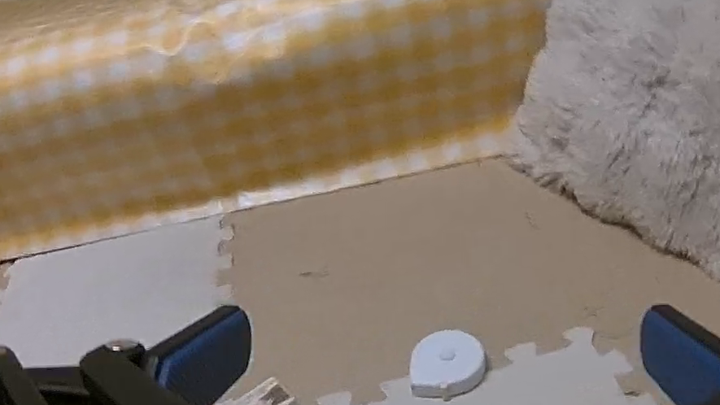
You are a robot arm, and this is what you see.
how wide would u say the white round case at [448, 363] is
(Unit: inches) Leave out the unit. 2.2
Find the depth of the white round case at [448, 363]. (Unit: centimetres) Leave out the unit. 41.0
